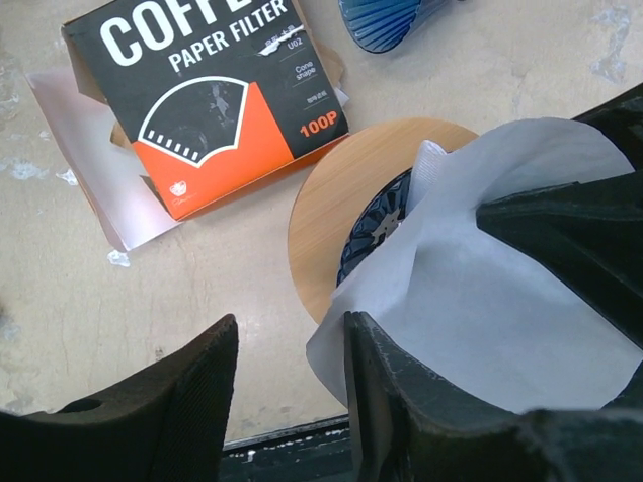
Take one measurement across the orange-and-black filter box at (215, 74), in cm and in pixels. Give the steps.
True size ~ 12.9 cm
Opposite edges: (121, 123), (304, 28)
Size in pixels = sqrt((304 - 121)**2 + (123 - 28)**2) = 206 px
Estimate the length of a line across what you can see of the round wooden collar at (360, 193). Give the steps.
True size ~ 9.6 cm
Opposite edges: (292, 274), (424, 118)
Size in pixels = sqrt((424 - 292)**2 + (274 - 118)**2) = 204 px
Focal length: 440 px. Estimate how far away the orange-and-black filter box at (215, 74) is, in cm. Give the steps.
Depth = focal length * true size / size in pixels = 440 * 12.9 / 206 = 27.6 cm
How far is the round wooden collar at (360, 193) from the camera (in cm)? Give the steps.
Depth = focal length * true size / size in pixels = 440 * 9.6 / 204 = 20.7 cm
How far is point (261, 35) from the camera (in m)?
0.27
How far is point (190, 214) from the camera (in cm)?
28.9
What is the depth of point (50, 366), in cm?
35.0
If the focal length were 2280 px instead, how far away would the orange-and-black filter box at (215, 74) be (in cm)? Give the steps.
Depth = focal length * true size / size in pixels = 2280 * 12.9 / 206 = 142.8 cm
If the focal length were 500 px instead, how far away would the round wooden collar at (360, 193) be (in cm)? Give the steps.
Depth = focal length * true size / size in pixels = 500 * 9.6 / 204 = 23.5 cm
